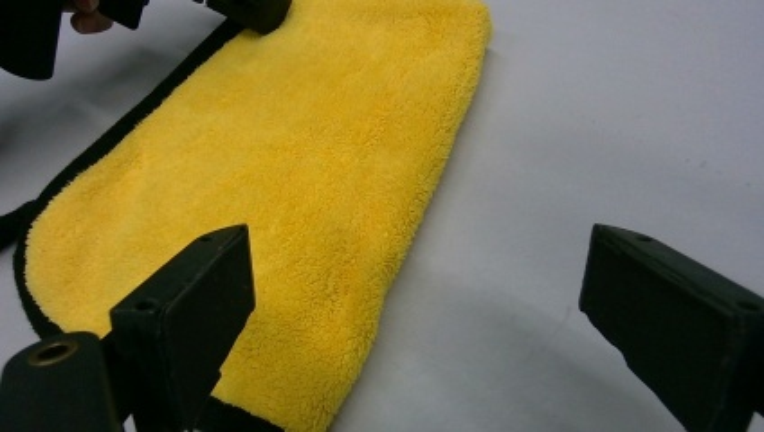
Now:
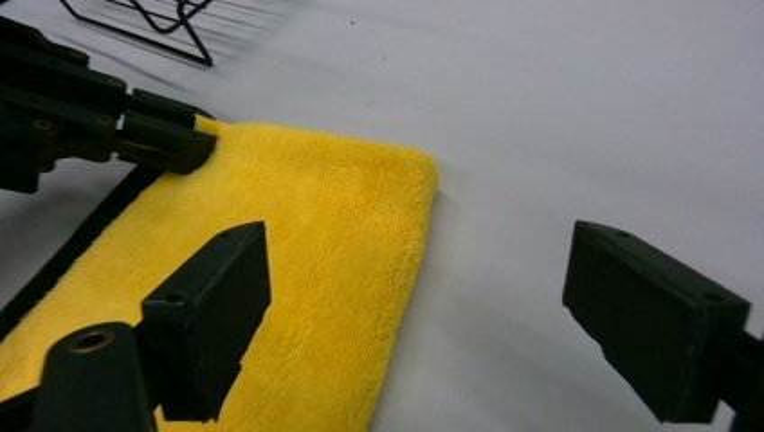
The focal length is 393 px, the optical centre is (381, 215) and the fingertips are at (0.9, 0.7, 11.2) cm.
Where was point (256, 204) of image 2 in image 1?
[332, 48]
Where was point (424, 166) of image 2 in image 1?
[482, 12]
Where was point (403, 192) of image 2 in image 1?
[463, 31]
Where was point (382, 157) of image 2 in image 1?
[445, 6]
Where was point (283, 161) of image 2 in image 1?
[355, 16]
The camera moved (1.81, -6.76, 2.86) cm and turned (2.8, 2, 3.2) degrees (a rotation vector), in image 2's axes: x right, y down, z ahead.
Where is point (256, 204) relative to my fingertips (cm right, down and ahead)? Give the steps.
Match in image 1: (332, 48)
Lens distortion: small
Corrected for the turn = (332, 48) rotated by (-2.8, -2, -3.2) degrees = (310, 73)
Parallax in y = 73 - 204 = -131 px
Pixels from centre = 73 - 215 = -142 px
Depth = (focal length * move down - pixels from centre * move ahead) / parallax = (393 * (-6.76) - (-142) * 2.86) / (-131) = (-2656.68 - (-406.12)) / (-131) = -2250.56 / (-131) = 17.2 cm
Right of the camera = (x - centre x) * depth / focal length = (256 - 381) * 17.2 / 393 = -5.5 cm
Down from the camera = (y - centre y) * depth / focal length = (204 - 215) * 17.2 / 393 = -0.5 cm
From the fingertips = (right, down, depth) - fingertips = (-5.5, -0.5, 17.2) - (0.9, 0.7, 11.2) = (-6.4, -1.2, 6.0) cm
If I closed now, would that point be between the fingertips? no
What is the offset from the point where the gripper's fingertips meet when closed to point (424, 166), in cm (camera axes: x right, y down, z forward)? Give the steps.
Match in image 1: (482, 12)
Lens distortion: small
Corrected for the turn = (482, 12) rotated by (-2.8, -2, -3.2) degrees = (455, 32)
Parallax in y = 32 - 166 = -134 px
Pixels from centre = 32 - 215 = -183 px
Depth = (focal length * move down - pixels from centre * move ahead) / parallax = (393 * (-6.76) - (-183) * 2.86) / (-134) = (-2656.68 - (-523.38)) / (-134) = -2133.3 / (-134) = 15.9 cm
Right of the camera = (x - centre x) * depth / focal length = (424 - 381) * 15.9 / 393 = 1.7 cm
Down from the camera = (y - centre y) * depth / focal length = (166 - 215) * 15.9 / 393 = -2.0 cm
From the fingertips = (right, down, depth) - fingertips = (1.7, -2.0, 15.9) - (0.9, 0.7, 11.2) = (0.8, -2.7, 4.7) cm
If I closed now, would that point be between the fingertips? no
